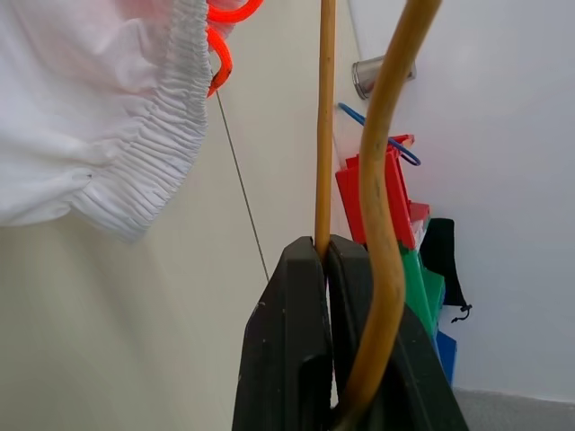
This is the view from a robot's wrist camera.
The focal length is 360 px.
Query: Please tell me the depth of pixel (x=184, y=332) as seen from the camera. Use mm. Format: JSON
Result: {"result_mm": 217}
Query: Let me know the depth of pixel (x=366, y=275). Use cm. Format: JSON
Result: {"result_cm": 7.0}
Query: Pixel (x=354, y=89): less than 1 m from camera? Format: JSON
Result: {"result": true}
